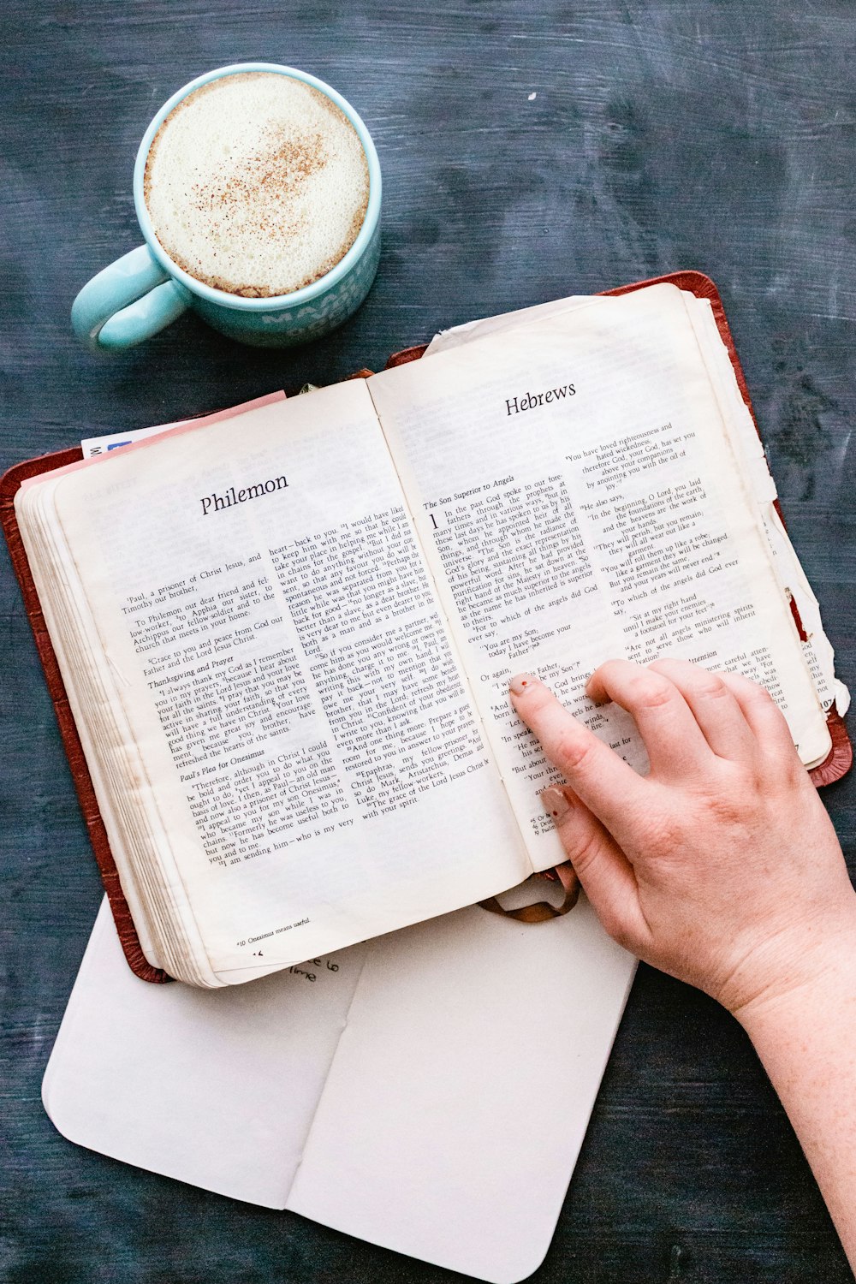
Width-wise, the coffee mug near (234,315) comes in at 4 in.
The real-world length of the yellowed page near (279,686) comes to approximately 8 in.
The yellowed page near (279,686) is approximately 6 in in width.
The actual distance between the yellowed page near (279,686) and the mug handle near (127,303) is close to 6 in.
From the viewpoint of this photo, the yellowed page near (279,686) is 18 in away.
